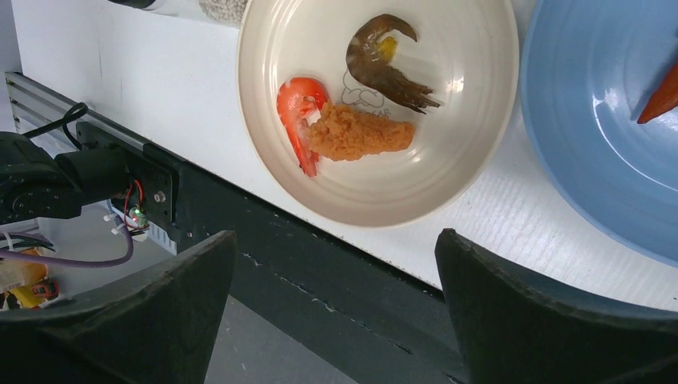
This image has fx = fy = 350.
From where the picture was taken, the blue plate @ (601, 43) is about 171 mm away.
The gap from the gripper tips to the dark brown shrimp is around 138 mm.
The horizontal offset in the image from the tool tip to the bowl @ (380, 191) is 31 mm right.
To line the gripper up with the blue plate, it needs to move 132 mm right.
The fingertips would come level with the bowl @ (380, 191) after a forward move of 83 mm.
